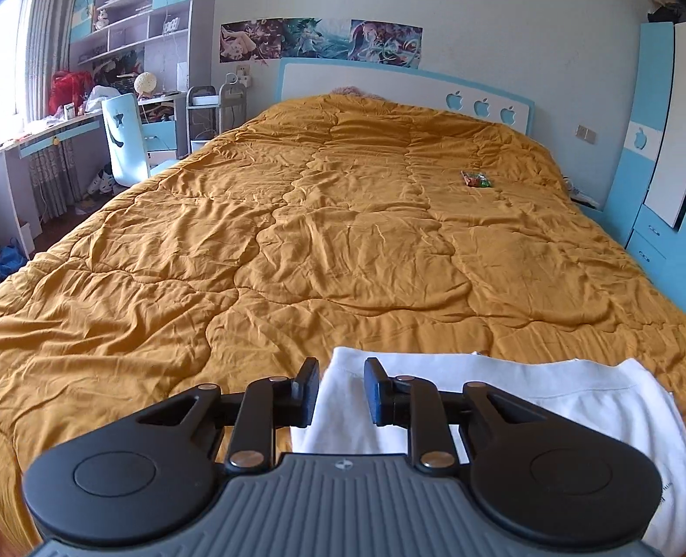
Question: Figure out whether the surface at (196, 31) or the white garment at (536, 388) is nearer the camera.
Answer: the white garment at (536, 388)

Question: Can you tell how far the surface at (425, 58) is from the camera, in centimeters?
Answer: approximately 153.8 cm

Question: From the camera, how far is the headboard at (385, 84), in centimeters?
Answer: approximately 162.1 cm

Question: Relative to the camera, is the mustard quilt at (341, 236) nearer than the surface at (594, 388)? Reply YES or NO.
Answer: NO

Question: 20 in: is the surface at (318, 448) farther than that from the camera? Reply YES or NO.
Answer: NO

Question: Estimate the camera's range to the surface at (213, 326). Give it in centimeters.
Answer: approximately 36.0 cm

